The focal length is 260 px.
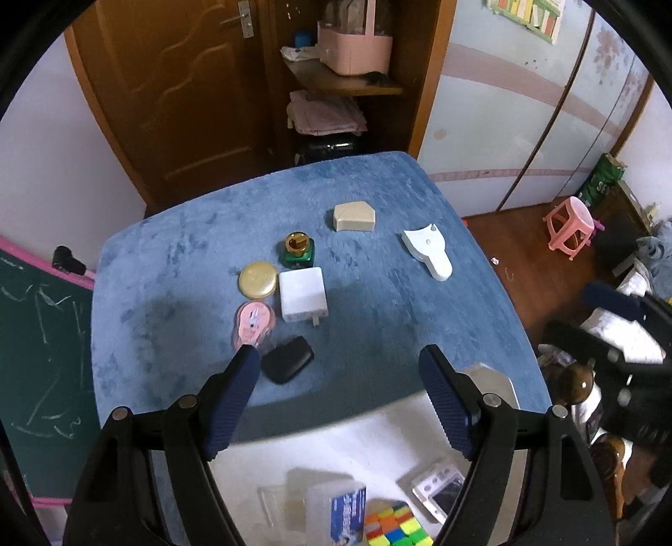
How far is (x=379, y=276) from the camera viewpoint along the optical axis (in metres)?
0.33

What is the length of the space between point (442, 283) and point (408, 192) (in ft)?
0.56

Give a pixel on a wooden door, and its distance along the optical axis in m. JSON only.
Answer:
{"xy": [189, 84], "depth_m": 0.730}

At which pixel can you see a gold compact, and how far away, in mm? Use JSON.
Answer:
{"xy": [257, 280], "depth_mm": 313}

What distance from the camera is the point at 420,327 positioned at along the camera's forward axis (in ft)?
1.00

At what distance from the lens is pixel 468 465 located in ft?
0.73

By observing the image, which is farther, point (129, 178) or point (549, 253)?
point (549, 253)

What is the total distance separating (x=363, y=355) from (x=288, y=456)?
147 millimetres

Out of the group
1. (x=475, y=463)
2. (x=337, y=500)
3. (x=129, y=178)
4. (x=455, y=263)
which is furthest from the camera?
(x=129, y=178)

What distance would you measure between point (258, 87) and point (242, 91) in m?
0.07

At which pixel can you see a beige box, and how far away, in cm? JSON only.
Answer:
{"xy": [354, 215], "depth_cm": 34.8}

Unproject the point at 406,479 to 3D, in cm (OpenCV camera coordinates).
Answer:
(7.9, 22.5, 22.2)

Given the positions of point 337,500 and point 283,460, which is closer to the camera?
point 337,500

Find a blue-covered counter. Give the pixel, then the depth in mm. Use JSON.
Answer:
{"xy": [378, 315], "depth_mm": 311}

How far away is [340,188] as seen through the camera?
0.40 metres

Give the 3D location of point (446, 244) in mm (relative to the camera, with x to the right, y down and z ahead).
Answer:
(163, -55, 359)

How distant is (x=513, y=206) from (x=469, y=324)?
1436mm

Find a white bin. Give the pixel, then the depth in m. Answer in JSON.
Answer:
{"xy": [336, 445], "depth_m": 0.242}

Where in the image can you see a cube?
(393, 525)

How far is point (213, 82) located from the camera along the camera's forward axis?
0.77 m

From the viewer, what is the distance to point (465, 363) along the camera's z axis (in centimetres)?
28.3

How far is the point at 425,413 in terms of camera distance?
0.26 meters

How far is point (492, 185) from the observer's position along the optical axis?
1039mm
